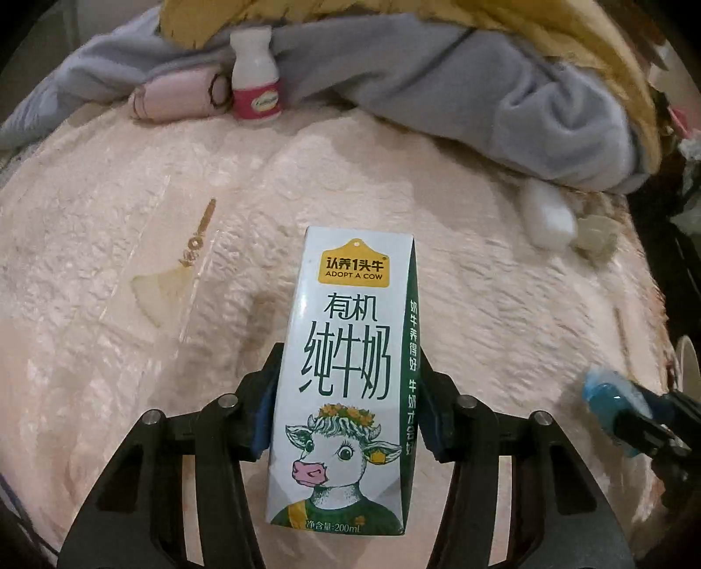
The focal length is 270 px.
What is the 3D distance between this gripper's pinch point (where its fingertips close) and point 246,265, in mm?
70

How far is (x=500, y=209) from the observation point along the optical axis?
19.4 cm

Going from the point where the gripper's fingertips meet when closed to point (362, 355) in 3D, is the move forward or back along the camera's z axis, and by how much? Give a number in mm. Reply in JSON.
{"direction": "back", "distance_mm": 45}

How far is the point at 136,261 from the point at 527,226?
0.957ft

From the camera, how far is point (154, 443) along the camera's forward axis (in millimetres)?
51

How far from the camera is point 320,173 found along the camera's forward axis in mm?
178

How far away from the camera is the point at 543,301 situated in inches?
6.13

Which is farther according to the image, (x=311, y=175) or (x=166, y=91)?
(x=166, y=91)

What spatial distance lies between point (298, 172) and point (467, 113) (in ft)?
0.49

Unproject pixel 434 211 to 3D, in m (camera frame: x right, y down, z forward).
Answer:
(0.064, -0.055, 0.185)

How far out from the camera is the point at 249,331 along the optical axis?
126mm

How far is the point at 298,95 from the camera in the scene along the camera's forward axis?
0.22 meters

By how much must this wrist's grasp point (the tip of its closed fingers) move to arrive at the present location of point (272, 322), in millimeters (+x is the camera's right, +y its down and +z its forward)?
(-38, -16, 2)

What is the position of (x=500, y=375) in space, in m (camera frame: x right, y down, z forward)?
(0.089, 0.052, 0.133)

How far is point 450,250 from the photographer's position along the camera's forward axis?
6.75 inches

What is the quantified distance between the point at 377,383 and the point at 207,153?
0.748ft

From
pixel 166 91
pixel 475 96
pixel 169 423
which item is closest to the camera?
pixel 169 423

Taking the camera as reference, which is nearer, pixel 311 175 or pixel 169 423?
pixel 169 423

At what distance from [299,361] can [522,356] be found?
0.14 m

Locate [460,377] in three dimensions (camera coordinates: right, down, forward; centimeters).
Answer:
(6.1, 4.9, 13.2)

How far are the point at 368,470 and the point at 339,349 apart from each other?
1.60 inches

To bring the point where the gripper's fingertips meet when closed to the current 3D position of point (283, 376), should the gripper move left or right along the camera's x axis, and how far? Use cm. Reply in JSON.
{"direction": "left", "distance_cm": 2.1}

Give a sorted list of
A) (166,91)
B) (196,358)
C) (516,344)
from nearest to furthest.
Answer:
(196,358), (516,344), (166,91)

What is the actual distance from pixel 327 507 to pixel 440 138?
0.28 metres

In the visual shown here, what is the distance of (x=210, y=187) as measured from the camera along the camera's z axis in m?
0.17

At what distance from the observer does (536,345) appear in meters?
0.14

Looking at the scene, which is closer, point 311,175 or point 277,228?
point 277,228
